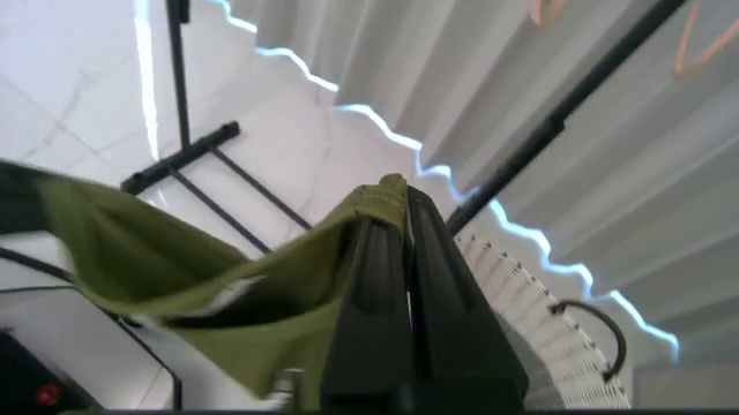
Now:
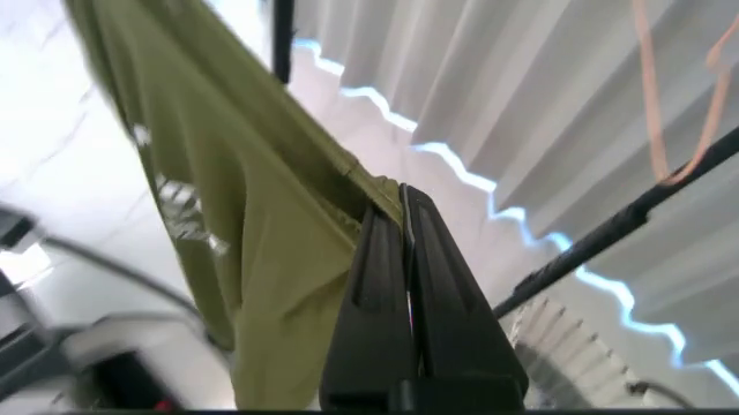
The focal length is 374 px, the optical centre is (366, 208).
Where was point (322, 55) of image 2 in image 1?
[231, 12]
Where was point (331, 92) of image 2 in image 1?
[246, 50]
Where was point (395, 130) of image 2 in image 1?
[318, 91]
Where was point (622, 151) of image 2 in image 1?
[536, 98]
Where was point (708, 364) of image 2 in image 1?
[612, 294]
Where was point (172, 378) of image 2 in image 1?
[66, 358]
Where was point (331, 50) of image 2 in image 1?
[241, 7]
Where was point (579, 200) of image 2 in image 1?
[499, 150]
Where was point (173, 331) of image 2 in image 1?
[65, 306]
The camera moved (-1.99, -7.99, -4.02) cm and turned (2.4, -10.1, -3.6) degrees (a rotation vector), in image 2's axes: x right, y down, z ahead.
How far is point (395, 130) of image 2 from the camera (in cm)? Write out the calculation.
Match in image 1: (318, 91)
Lens distortion: small
With the camera's turn undone = (318, 91) rotated by (-2.4, 10.1, 3.6) degrees = (391, 108)
Disparity in y = 108 - 130 = -22 px
Pixels from centre = 108 - 208 = -100 px
Depth = (focal length * move down - pixels from centre * move ahead) / disparity = (374 * (-7.99) - (-100) * (-4.02)) / (-22) = (-2988.26 - 402) / (-22) = -3390.26 / (-22) = 154.1 cm
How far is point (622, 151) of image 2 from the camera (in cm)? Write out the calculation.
Match in image 1: (536, 98)
Lens distortion: small
With the camera's turn undone = (536, 98) rotated by (-2.4, 10.1, 3.6) degrees = (628, 118)
Disparity in y = 118 - 151 = -33 px
Pixels from centre = 118 - 208 = -90 px
Depth = (focal length * move down - pixels from centre * move ahead) / disparity = (374 * (-7.99) - (-90) * (-4.02)) / (-33) = (-2988.26 - 361.8) / (-33) = -3350.06 / (-33) = 101.5 cm
